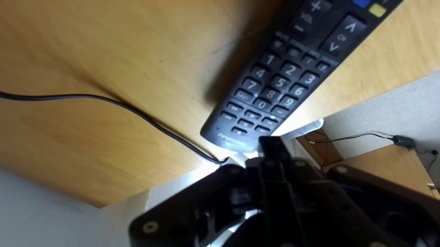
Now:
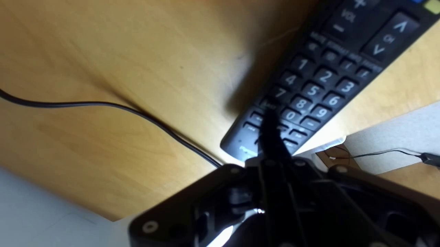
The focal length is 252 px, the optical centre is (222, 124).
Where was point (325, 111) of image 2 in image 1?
[292, 100]
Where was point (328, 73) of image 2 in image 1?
[293, 67]
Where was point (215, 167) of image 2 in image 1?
[196, 153]
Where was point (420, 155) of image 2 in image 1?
[392, 138]
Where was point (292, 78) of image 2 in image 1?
[261, 72]
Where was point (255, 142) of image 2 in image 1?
[232, 130]
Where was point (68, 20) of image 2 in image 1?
[49, 16]
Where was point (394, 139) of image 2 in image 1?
[368, 123]
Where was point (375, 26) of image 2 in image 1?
[330, 27]
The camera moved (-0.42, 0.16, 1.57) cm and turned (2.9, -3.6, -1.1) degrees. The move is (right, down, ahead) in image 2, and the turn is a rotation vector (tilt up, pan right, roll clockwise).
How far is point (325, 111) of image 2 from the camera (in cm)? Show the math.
Same point in image 1: (292, 100)
Lens distortion: small
Corrected for the turn = (292, 100) rotated by (-2.9, 3.6, 1.1) degrees = (309, 114)
Parallax in x = 309 - 325 = -16 px
Pixels from centre = 309 - 222 = 87 px
Depth = (focal length * move right - pixels from centre * move ahead) / parallax = (252 * (-0.42) - 87 * 1.57) / (-16) = (-105.84 - 136.59) / (-16) = -242.43 / (-16) = 15.2 cm
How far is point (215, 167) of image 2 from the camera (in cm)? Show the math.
Same point in image 1: (196, 153)
Lens distortion: small
Corrected for the turn = (196, 153) rotated by (-2.9, 3.6, 1.1) degrees = (211, 165)
Parallax in x = 211 - 215 = -4 px, too small to triangulate
Depth: about 23.7 cm
